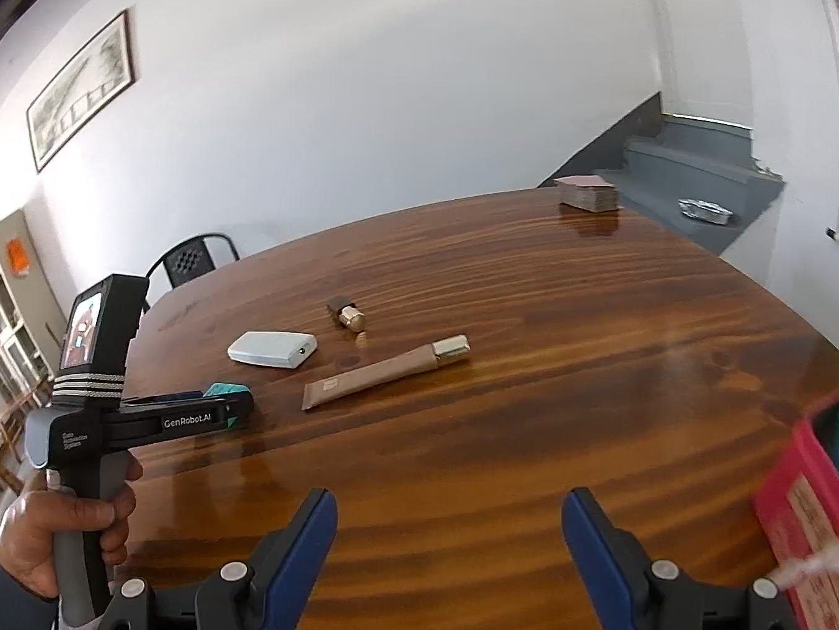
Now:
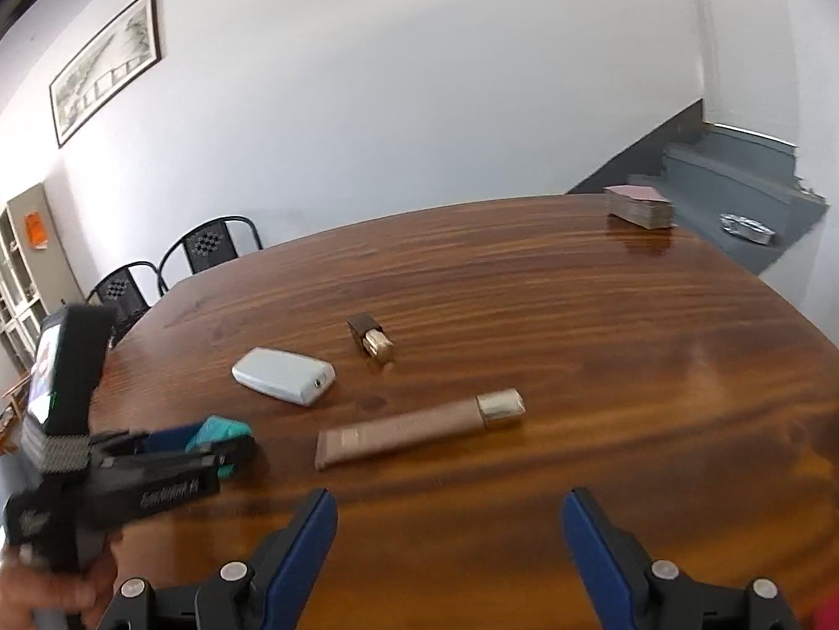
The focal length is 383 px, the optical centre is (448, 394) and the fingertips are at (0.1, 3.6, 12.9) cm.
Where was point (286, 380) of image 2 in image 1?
[275, 350]
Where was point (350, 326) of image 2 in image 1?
[328, 308]
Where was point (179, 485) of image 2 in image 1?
[195, 417]
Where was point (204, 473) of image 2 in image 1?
[216, 408]
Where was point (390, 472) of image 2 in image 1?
[364, 405]
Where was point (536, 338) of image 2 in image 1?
[485, 302]
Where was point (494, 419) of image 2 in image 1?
[445, 358]
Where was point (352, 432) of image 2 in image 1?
[332, 381]
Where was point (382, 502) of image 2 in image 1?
[358, 428]
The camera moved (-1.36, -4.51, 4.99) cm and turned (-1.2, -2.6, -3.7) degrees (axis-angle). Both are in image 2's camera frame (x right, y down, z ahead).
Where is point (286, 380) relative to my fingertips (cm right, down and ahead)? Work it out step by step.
In image 1: (275, 350)
Lens distortion: too large to triangulate
Depth by eye ≈ 27.3 cm
Right of the camera ≈ -12.3 cm
Down from the camera ≈ -1.1 cm
From the fingertips = (right, down, depth) - fingertips = (-12.3, -1.1, 27.3) - (0.1, 3.6, 12.9) = (-12.4, -4.7, 14.4) cm
Would closing now pinch that exact spot? no
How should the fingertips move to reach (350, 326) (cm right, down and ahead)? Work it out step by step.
In image 1: (328, 308)
Lens distortion: too large to triangulate
Depth by eye ≈ 31.7 cm
Right of the camera ≈ -8.3 cm
Down from the camera ≈ -5.8 cm
From the fingertips = (right, down, depth) - fingertips = (-8.3, -5.8, 31.7) - (0.1, 3.6, 12.9) = (-8.4, -9.4, 18.8) cm
Would closing now pinch that exact spot? no
